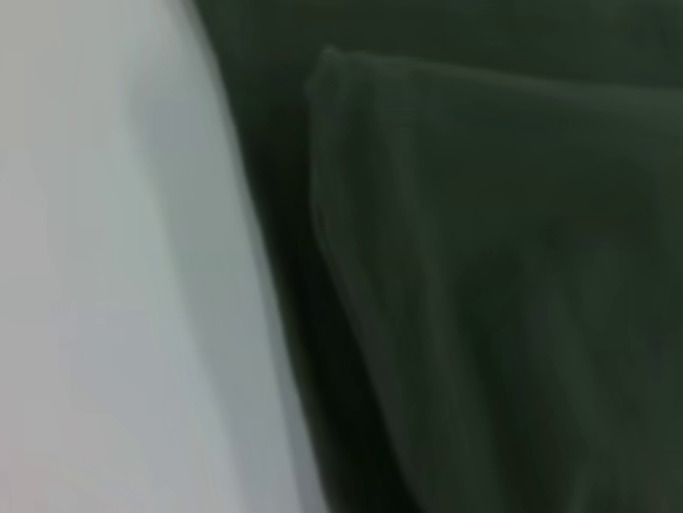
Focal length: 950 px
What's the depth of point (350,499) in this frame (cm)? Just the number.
21
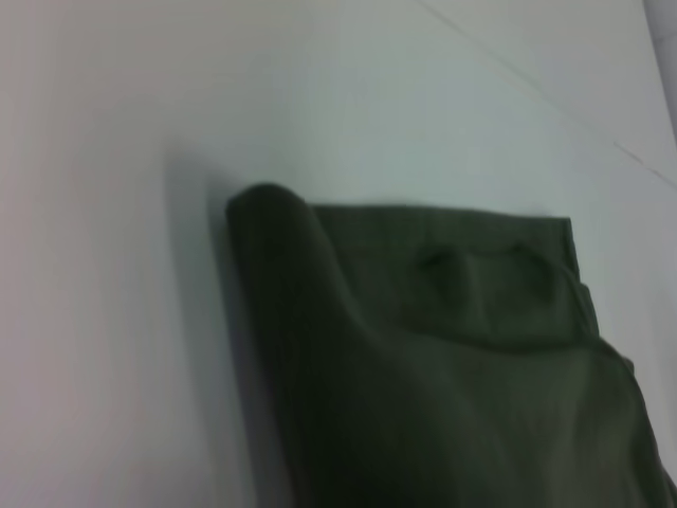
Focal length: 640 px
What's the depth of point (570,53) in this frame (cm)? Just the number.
53
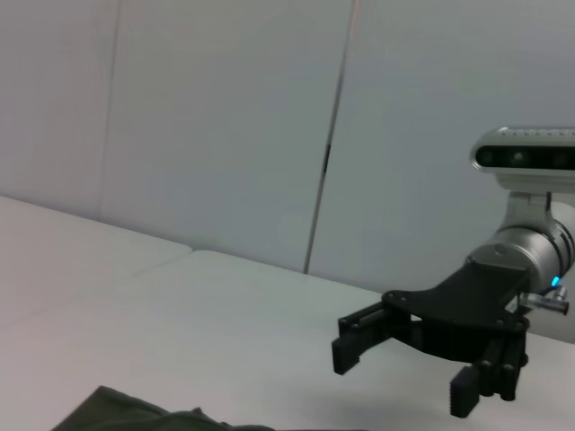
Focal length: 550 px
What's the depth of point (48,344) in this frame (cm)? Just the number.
49
